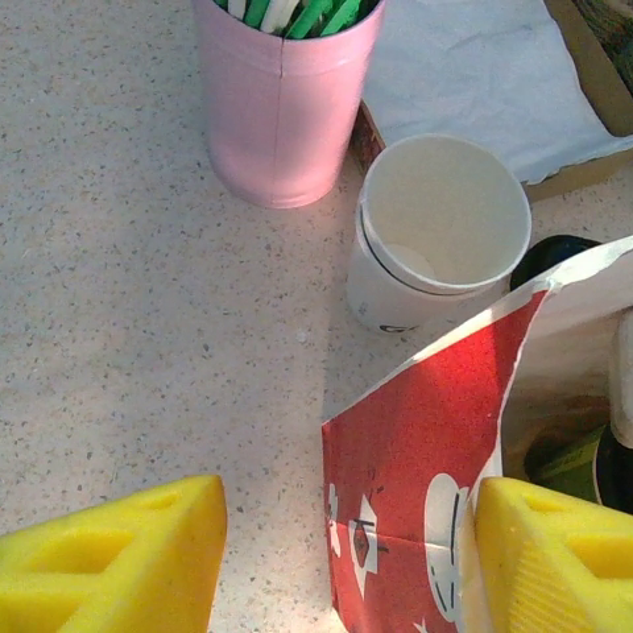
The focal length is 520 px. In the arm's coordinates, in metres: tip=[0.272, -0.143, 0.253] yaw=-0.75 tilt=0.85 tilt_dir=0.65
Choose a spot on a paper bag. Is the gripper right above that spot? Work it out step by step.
Paper bag: at (409, 451)
Where the gripper would land: (277, 506)
Error right in the image ≈ 0.023 m
Error up in the image ≈ 0.013 m
Image right, in the arm's axes = (cos(yaw), sin(yaw)) = (cos(-0.75), sin(-0.75)) = (0.732, -0.682)
Image up, in the arm's axes = (-sin(yaw), cos(yaw)) = (0.682, 0.732)
Move = error right × image right + error up × image up = 0.023 × (0.732, -0.682) + 0.013 × (0.682, 0.732) = (0.026, -0.006) m
Target = tip + move = (0.272, -0.143) + (0.026, -0.006) = (0.298, -0.149) m
Distance to move = √(0.026² + (-0.006)²) = 0.027 m
Lined up (within 0.02 m)? 0.027 ≥ 0.02, so no
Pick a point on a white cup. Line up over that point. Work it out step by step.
White cup: at (443, 211)
Where the gripper would land: (277, 506)
Error right in the image ≈ 0.086 m
Error up in the image ≈ 0.167 m
Image right, in the arm's axes = (cos(yaw), sin(yaw)) = (cos(-0.75), sin(-0.75)) = (0.732, -0.682)
Image up, in the arm's axes = (-sin(yaw), cos(yaw)) = (0.682, 0.732)
Move = error right × image right + error up × image up = 0.086 × (0.732, -0.682) + 0.167 × (0.682, 0.732) = (0.177, 0.064) m
Target = tip + move = (0.272, -0.143) + (0.177, 0.064) = (0.449, -0.079) m
Distance to move = √(0.177² + 0.064²) = 0.188 m
Lined up before moving (within 0.02 m)? 0.188 ≥ 0.02, so no
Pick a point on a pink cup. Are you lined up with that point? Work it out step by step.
Pink cup: at (282, 98)
Where the gripper would land: (277, 506)
Error right in the image ≈ -0.015 m
Error up in the image ≈ 0.204 m
Image right, in the arm's axes = (cos(yaw), sin(yaw)) = (cos(-0.75), sin(-0.75)) = (0.732, -0.682)
Image up, in the arm's axes = (-sin(yaw), cos(yaw)) = (0.682, 0.732)
Move = error right × image right + error up × image up = -0.015 × (0.732, -0.682) + 0.204 × (0.682, 0.732) = (0.128, 0.160) m
Target = tip + move = (0.272, -0.143) + (0.128, 0.160) = (0.400, 0.017) m
Distance to move = √(0.128² + 0.160²) = 0.205 m
Lined up (within 0.02 m)? 0.205 ≥ 0.02, so no
